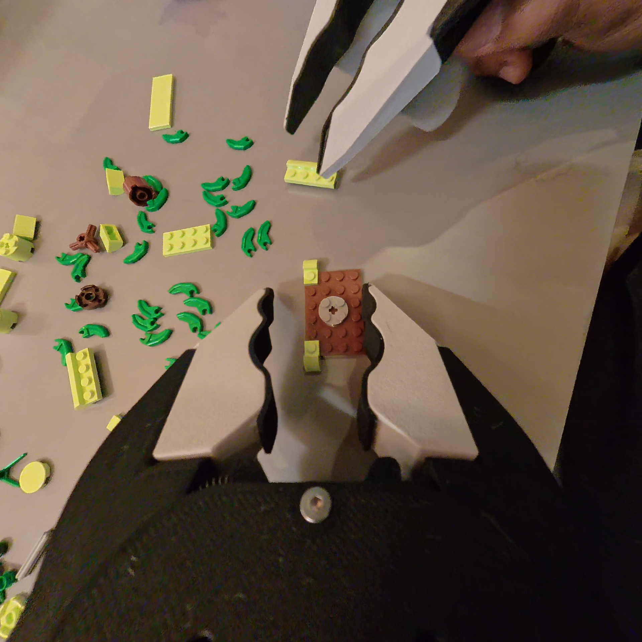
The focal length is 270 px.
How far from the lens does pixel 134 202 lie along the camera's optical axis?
17.9 centimetres

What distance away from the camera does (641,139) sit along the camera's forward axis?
0.16m

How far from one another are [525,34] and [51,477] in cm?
31.7

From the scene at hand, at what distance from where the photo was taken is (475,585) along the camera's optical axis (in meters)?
0.04

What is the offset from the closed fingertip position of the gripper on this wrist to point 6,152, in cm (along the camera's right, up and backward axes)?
(-25.1, 12.0, -6.2)

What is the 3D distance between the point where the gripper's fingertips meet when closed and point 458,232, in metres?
0.09

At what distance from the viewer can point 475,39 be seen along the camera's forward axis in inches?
4.40

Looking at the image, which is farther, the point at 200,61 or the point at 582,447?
the point at 200,61

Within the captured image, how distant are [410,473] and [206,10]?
351mm

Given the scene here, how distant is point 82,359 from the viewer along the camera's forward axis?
0.518 ft

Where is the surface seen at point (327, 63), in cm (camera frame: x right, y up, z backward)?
(0.3, 13.2, -13.8)

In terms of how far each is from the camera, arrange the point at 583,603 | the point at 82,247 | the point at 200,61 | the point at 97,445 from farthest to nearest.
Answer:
the point at 200,61 > the point at 82,247 > the point at 97,445 > the point at 583,603

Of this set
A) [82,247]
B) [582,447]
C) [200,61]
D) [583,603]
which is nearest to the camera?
[583,603]

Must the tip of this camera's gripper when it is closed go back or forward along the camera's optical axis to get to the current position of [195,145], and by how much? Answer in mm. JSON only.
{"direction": "forward", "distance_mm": 39}

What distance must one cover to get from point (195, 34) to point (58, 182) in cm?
15.9

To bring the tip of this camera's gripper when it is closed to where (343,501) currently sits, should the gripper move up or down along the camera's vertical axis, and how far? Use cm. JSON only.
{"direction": "down", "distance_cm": 4.8}

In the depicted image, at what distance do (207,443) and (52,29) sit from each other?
1.321 feet

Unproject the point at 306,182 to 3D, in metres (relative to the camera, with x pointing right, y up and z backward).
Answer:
(-0.009, 0.086, -0.167)

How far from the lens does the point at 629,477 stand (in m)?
0.11

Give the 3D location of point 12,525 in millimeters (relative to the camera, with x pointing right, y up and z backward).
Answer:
(-170, -113, -148)

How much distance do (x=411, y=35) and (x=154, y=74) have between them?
0.722 feet

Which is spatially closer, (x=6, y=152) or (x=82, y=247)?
(x=82, y=247)

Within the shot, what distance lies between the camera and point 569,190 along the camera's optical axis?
149 mm

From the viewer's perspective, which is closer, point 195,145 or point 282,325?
point 282,325

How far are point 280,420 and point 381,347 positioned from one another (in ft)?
0.25

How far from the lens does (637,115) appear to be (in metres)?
0.15

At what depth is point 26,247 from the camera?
18.5cm
